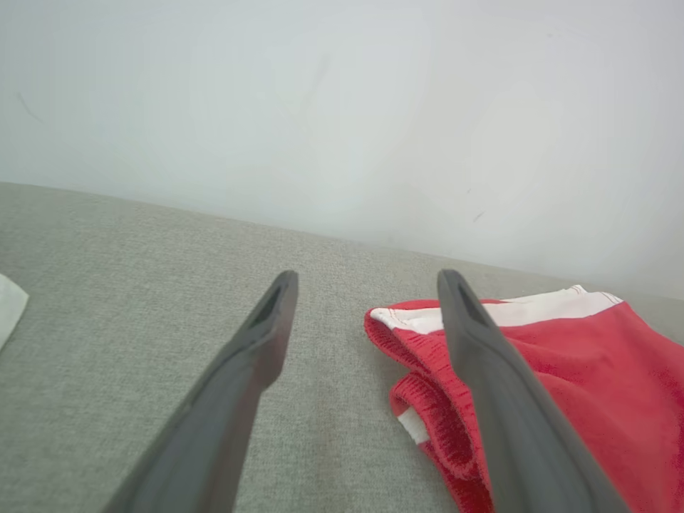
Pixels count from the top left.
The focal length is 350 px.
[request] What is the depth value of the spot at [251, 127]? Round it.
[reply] 43 centimeters.
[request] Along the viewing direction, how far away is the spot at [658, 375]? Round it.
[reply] 24 centimeters.
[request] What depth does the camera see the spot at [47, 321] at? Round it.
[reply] 19 centimeters.
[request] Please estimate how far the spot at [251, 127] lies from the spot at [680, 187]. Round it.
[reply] 65 centimeters.
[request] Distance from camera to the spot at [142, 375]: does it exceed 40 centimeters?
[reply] No.
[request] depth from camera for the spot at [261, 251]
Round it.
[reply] 29 centimeters.
